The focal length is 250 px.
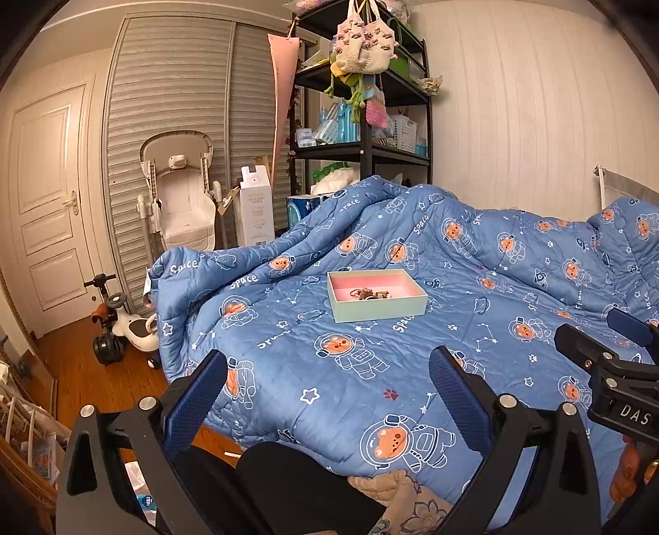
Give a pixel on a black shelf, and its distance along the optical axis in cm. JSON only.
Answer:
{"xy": [363, 148], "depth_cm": 93.8}

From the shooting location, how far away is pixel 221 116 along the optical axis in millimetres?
1385

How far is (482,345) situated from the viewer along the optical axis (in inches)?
16.21

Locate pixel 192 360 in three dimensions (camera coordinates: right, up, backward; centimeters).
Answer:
(-26.9, -16.3, -42.5)

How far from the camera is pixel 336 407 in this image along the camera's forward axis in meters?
0.299

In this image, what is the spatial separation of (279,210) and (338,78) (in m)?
1.203

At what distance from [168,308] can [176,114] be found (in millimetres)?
1455

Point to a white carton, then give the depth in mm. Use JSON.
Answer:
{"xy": [256, 210], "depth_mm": 856}

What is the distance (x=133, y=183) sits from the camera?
3.608ft

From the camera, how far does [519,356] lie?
358 mm

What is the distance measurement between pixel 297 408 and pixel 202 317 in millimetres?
296

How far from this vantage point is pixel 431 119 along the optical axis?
134.8 centimetres

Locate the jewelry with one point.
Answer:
(370, 293)

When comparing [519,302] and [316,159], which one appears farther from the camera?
[316,159]

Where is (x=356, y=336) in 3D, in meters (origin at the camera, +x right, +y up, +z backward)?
(0.050, -0.109, -0.454)

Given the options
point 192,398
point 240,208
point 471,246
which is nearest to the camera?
point 192,398

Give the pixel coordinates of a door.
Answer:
(45, 205)

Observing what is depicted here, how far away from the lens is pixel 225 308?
50.3 cm

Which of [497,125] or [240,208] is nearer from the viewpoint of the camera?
[240,208]

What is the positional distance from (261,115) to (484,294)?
192.0cm

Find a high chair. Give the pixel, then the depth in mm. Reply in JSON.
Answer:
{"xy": [181, 197], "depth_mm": 1329}

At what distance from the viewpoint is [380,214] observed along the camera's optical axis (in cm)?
69.9

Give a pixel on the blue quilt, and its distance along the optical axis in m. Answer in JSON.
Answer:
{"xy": [474, 329], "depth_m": 0.458}
